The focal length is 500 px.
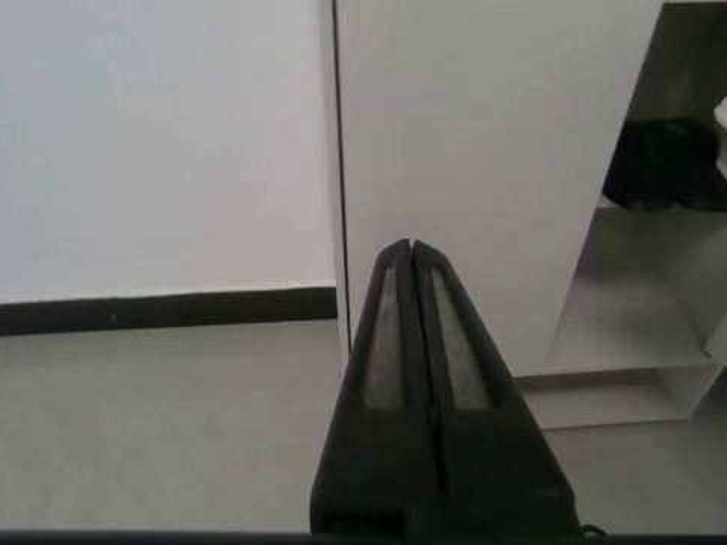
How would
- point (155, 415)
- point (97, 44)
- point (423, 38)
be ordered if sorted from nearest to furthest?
point (423, 38) < point (97, 44) < point (155, 415)

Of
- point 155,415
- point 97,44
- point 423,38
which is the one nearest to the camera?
point 423,38

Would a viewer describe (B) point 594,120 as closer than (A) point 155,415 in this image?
Yes

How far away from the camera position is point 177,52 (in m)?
0.57

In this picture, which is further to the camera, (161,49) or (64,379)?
(64,379)

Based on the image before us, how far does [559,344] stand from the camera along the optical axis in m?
0.62

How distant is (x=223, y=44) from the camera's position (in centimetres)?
57.4

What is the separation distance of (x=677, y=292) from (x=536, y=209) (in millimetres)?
371

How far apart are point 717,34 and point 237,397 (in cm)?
78.1

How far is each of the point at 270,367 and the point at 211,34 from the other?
0.46 m

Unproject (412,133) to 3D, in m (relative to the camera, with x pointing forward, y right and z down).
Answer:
(0.382, 0.038, -0.107)

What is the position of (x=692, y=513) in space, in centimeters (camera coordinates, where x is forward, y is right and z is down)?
(59.6, 41.1, 30.1)

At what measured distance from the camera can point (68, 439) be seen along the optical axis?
2.237 ft

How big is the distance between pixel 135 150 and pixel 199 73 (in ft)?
0.45

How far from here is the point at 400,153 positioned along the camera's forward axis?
392 millimetres

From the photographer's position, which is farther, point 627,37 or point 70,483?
point 70,483

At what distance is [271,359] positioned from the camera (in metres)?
0.77

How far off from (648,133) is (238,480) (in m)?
0.66

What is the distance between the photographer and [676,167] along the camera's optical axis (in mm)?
532

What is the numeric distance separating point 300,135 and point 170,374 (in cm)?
41.0

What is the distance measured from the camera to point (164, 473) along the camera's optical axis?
64.5 cm

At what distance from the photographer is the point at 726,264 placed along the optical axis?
22.72 inches

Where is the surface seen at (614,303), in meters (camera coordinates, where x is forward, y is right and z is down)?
(0.671, 0.346, 0.043)
